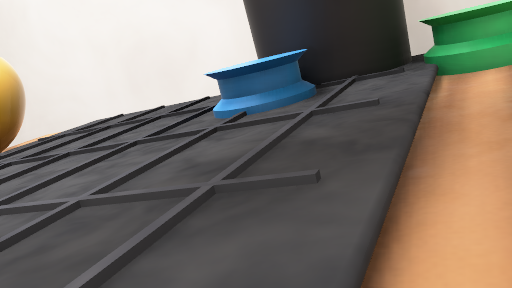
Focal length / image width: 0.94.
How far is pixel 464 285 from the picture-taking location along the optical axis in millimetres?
122

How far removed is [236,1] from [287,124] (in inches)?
49.16

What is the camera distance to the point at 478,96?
33.7 centimetres

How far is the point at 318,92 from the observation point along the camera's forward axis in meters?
0.471

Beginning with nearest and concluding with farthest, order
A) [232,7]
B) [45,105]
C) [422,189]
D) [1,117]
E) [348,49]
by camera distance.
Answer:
[422,189] → [348,49] → [1,117] → [232,7] → [45,105]

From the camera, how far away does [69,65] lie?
180.8 centimetres

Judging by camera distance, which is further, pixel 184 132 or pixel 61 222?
pixel 184 132

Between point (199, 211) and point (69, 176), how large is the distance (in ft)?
0.613

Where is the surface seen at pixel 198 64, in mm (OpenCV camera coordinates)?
(-190, -263, 1598)

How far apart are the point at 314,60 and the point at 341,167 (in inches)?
12.33

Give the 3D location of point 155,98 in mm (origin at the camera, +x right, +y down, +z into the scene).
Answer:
(-353, -160, 1700)

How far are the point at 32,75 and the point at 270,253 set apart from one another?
1.984 metres

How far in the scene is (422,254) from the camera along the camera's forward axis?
142mm

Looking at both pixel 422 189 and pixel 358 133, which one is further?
pixel 358 133

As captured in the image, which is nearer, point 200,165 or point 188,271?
point 188,271

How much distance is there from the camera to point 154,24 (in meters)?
1.620

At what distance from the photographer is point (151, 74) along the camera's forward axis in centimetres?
167.9

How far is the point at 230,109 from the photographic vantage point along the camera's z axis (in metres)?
0.442

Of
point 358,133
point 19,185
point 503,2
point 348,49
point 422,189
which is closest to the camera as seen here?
point 422,189

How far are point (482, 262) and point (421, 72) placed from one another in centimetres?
33.1

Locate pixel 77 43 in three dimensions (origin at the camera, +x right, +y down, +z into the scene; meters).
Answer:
(-0.651, -0.367, 1.765)

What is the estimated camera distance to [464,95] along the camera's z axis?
1.153 ft

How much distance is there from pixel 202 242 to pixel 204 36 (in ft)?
4.787
